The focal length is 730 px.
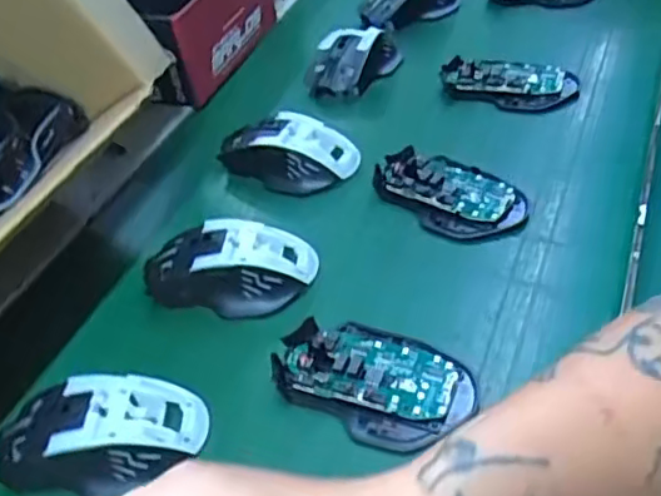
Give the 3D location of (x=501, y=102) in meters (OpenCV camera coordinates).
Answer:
(0.148, -0.127, 0.636)

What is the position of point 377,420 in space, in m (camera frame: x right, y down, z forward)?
(0.026, 0.096, 0.407)

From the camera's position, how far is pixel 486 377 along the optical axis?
423 mm

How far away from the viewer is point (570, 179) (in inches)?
21.81

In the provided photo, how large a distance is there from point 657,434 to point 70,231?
1.501 ft

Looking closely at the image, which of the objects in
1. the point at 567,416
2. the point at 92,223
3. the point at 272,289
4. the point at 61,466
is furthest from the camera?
the point at 92,223

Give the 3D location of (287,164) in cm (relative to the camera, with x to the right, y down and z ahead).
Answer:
(-3.3, -6.4, 56.7)

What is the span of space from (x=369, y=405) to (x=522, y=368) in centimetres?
9.1

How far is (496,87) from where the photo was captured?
0.637 metres

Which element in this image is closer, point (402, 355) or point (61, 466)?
point (61, 466)

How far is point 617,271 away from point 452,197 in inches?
4.88

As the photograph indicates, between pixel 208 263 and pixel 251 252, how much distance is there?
0.094ft

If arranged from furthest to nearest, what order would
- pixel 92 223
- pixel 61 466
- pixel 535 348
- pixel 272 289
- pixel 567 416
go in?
pixel 92 223 > pixel 272 289 > pixel 535 348 > pixel 61 466 > pixel 567 416

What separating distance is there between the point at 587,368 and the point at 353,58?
16.85 inches

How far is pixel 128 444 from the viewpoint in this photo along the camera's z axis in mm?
386

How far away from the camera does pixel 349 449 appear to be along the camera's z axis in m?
0.403

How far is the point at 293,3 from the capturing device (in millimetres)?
843

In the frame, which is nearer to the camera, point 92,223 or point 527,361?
point 527,361

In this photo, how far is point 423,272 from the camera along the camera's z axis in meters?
0.500

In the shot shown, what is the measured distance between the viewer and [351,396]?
1.348 feet

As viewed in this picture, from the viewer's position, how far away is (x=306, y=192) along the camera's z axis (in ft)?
1.873

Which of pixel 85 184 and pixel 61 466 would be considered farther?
pixel 85 184

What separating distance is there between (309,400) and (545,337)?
0.476 ft
